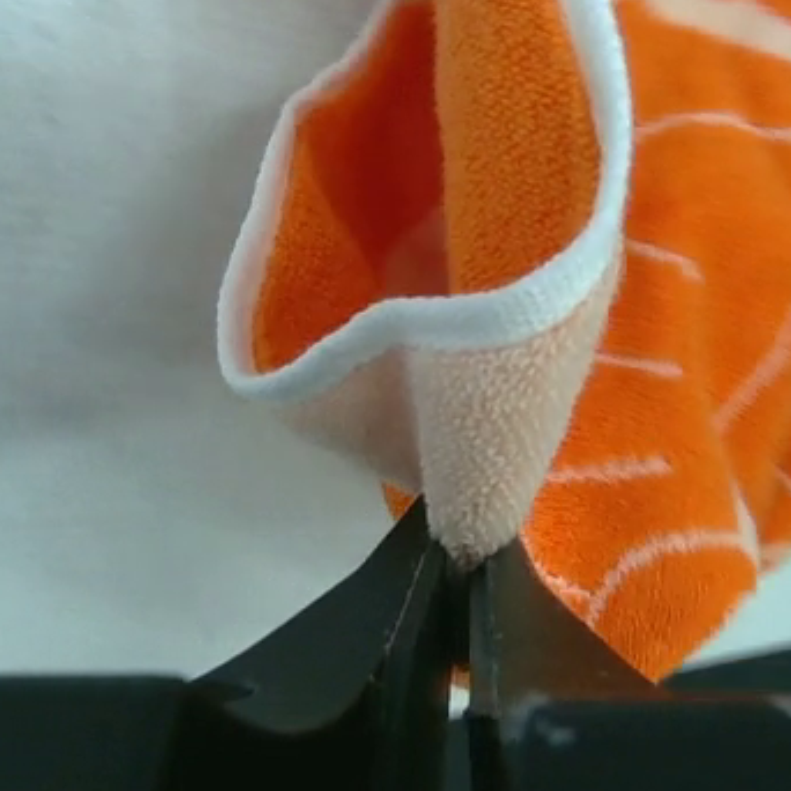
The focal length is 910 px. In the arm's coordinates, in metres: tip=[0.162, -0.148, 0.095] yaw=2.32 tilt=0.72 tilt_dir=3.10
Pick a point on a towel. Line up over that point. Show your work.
Towel: pixel (597, 253)
Where the gripper would land: (289, 370)
Gap right in the picture ≈ 0.006 m
Gap up in the picture ≈ 0.049 m
Picture right, in the arm's axes = (cos(yaw), sin(yaw)) = (cos(2.32), sin(2.32)) = (-0.681, 0.732)
Picture up, in the arm's axes = (-sin(yaw), cos(yaw)) = (-0.732, -0.681)
Move = gap right × picture right + gap up × picture up = 0.006 × (-0.681, 0.732) + 0.049 × (-0.732, -0.681) = (-0.040, -0.029) m
Goal = tip + move = (0.162, -0.148) + (-0.040, -0.029) = (0.122, -0.177) m
Length of the move = √((-0.040)² + (-0.029)²) = 0.049 m
Lined up already (within 0.02 m)? 0.049 ≥ 0.02, so no
